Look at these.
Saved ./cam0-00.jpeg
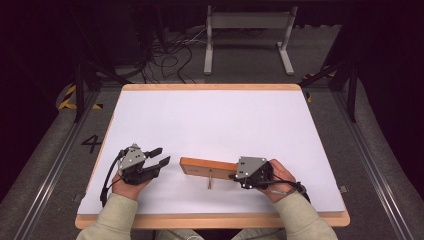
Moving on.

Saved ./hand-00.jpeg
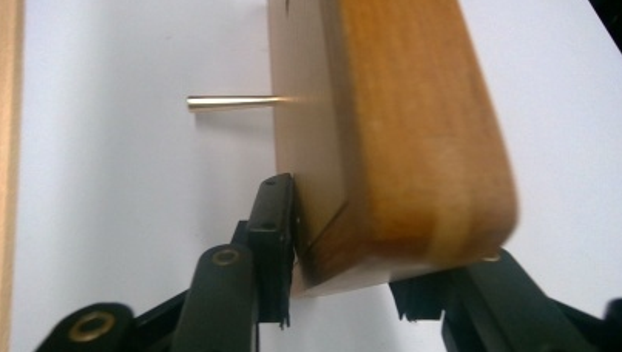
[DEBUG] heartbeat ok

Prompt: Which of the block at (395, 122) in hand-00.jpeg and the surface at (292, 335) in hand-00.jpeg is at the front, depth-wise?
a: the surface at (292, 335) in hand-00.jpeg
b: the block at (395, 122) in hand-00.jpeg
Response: b

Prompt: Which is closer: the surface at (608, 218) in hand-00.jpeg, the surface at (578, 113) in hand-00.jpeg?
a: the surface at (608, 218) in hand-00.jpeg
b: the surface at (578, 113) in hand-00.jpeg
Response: a

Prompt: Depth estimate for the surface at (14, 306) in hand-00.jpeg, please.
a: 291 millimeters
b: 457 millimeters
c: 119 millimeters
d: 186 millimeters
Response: c

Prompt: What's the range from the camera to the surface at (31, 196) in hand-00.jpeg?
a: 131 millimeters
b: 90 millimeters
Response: a

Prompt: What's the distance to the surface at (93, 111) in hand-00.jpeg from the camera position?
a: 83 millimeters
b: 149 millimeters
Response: b

